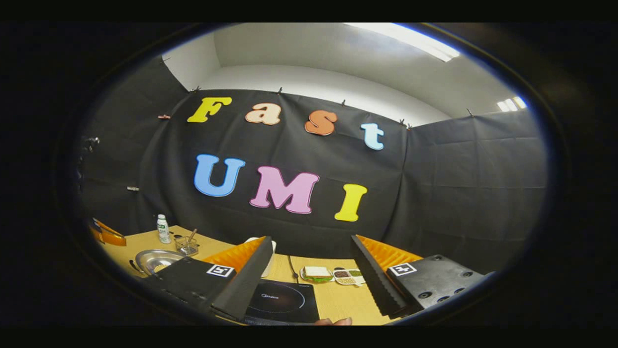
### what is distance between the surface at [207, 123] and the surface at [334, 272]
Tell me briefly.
About 131.2 cm apart.

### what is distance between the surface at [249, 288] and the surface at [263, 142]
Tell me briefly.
About 93.7 cm apart.

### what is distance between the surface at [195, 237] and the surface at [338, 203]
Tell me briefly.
About 101.0 cm apart.

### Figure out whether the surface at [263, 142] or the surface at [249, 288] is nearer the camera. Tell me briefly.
the surface at [249, 288]

